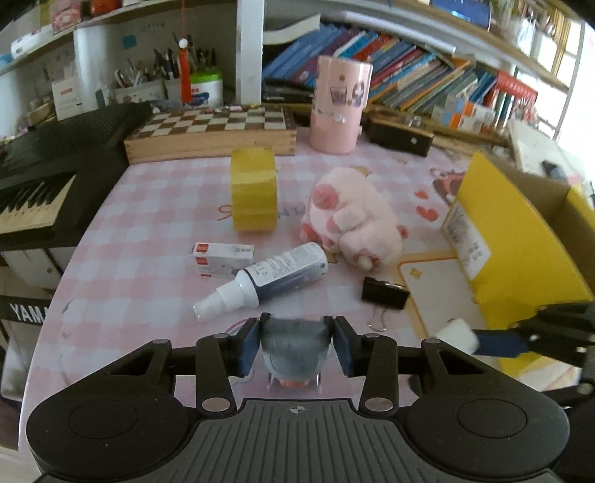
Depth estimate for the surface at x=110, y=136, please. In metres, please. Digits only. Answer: 0.375
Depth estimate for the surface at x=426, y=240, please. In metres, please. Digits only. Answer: 0.313
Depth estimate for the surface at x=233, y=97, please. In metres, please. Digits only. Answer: 0.601
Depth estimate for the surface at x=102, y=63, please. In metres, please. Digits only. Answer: 0.455
